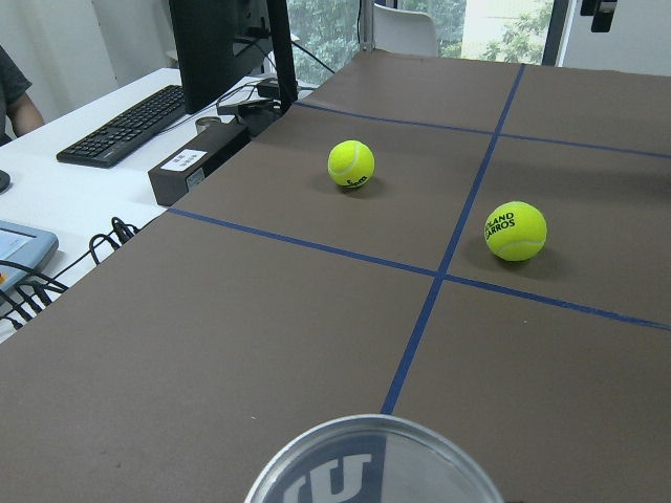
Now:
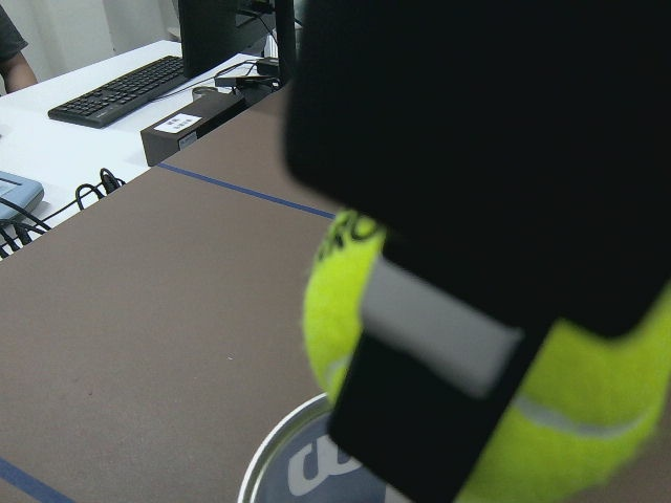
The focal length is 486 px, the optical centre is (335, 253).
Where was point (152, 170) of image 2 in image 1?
[163, 216]
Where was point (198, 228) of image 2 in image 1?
[212, 277]
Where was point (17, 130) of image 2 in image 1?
[27, 177]
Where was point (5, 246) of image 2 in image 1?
[24, 305]
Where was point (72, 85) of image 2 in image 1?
[78, 124]
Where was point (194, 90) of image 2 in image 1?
[197, 121]
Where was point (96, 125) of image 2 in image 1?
[104, 165]
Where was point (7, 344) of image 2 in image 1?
[35, 417]
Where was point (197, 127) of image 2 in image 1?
[203, 162]
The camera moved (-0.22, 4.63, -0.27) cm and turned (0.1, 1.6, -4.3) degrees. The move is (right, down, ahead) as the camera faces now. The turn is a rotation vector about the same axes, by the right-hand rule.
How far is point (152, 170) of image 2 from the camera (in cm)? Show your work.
Same point in image 1: (163, 216)
Lens distortion: small
Corrected for the turn = (163, 216) rotated by (-0.1, -1.6, 4.3) degrees = (151, 203)
Disparity in y = 203 − 170 = 33 px
Pixels from centre = 203 − 253 = -50 px
Depth = (focal length × move down − pixels from centre × move ahead) / disparity = (486 × 4.63 − (-50) × (-0.27)) / 33 = (2250.18 − 13.5) / 33 = 2236.68 / 33 = 67.8 cm
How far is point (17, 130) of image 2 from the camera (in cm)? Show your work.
Same point in image 1: (27, 177)
Lens distortion: small
Corrected for the turn = (27, 177) rotated by (-0.1, -1.6, 4.3) degrees = (14, 153)
Disparity in y = 153 − 130 = 23 px
Pixels from centre = 153 − 253 = -100 px
Depth = (focal length × move down − pixels from centre × move ahead) / disparity = (486 × 4.63 − (-100) × (-0.27)) / 23 = (2250.18 − 27) / 23 = 2223.18 / 23 = 96.7 cm
